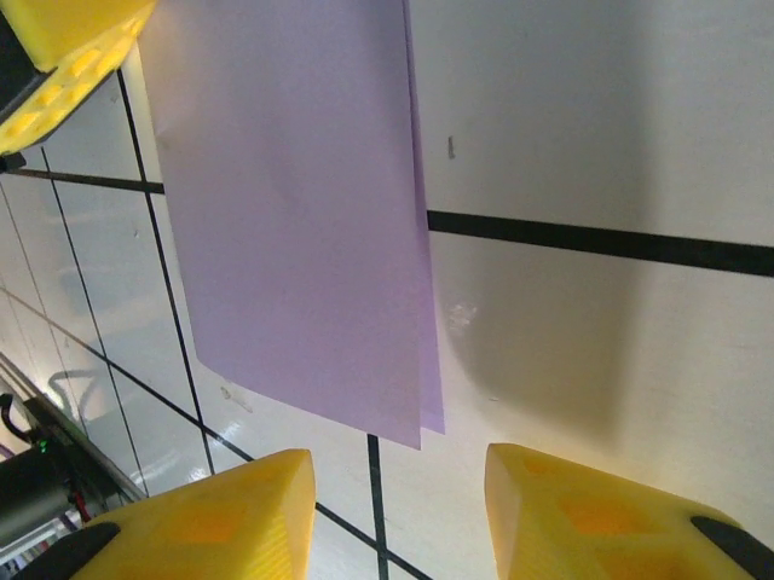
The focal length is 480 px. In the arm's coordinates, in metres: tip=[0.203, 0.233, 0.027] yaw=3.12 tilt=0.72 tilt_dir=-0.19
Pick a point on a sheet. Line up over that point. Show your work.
Sheet: at (292, 218)
Spot straight below the gripper: (450, 427)
Gap right in the image: about -0.046 m
Gap up in the image: about 0.042 m
Image right, in the arm's axes = (cos(yaw), sin(yaw)) = (cos(3.12), sin(3.12)) = (-1.000, 0.022)
Image up, in the arm's axes = (-sin(yaw), cos(yaw)) = (-0.022, -1.000)
Move = gap right * image right + gap up * image up = -0.046 * (-1.000, 0.022) + 0.042 * (-0.022, -1.000) = (0.045, -0.043) m
Target = tip + move = (0.203, 0.233) + (0.045, -0.043) = (0.248, 0.190) m
Distance to move = sqrt(0.045^2 + (-0.043)^2) = 0.062 m
Already lined up (within 0.02 m)? 0.062 >= 0.02, so no
